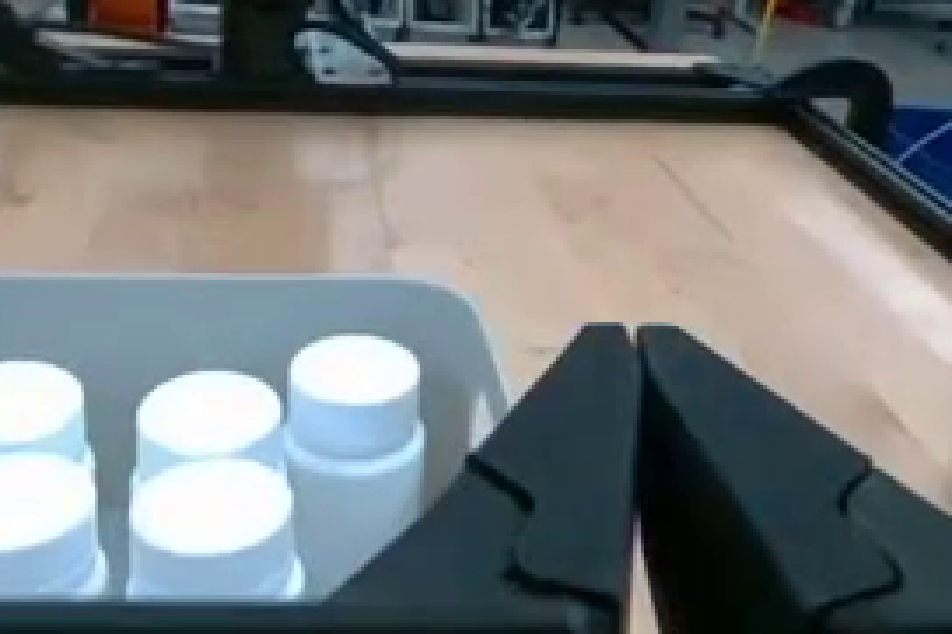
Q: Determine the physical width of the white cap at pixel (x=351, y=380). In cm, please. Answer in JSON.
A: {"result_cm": 3}
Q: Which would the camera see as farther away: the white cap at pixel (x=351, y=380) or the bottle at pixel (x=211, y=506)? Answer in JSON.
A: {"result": "white cap"}
